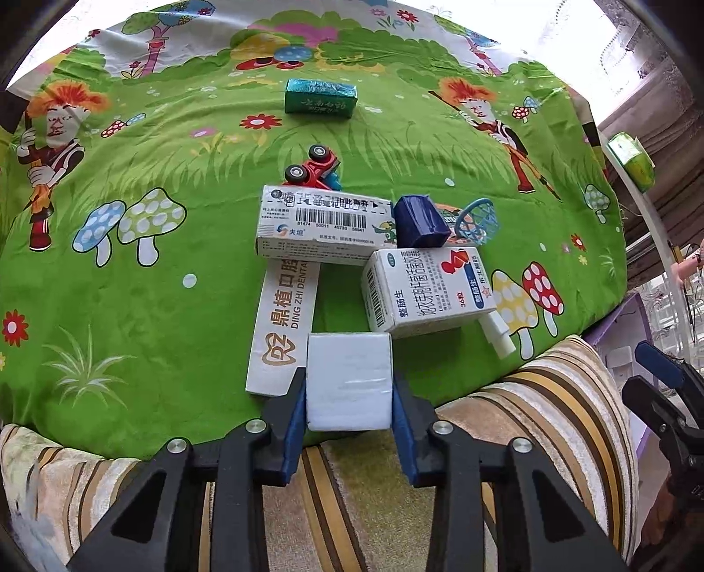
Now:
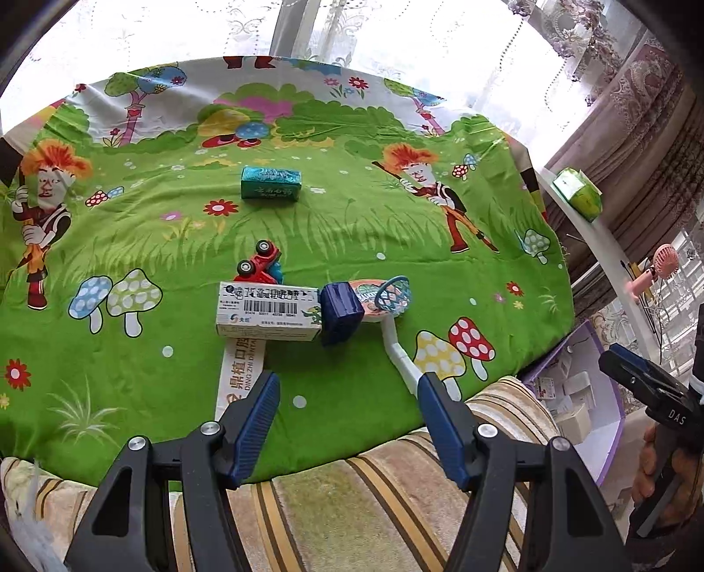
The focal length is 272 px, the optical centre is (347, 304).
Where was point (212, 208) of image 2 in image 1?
[250, 122]
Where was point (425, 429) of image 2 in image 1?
[503, 386]
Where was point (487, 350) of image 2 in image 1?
[557, 303]
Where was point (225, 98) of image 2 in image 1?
[261, 24]
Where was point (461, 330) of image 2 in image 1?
[533, 276]
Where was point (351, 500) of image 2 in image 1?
hidden
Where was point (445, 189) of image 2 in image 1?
[506, 129]
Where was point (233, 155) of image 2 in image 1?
[273, 76]
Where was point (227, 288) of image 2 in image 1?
[273, 193]
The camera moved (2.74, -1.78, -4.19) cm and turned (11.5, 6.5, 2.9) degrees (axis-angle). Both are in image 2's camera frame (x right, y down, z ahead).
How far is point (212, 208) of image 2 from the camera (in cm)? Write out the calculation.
In image 1: (250, 122)
Lens distortion: too large to triangulate
Estimated depth ≈ 26.8 cm
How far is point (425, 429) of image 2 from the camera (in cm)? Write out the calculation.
In image 1: (503, 386)
Lens distortion: too large to triangulate
Estimated depth ≈ 19.3 cm
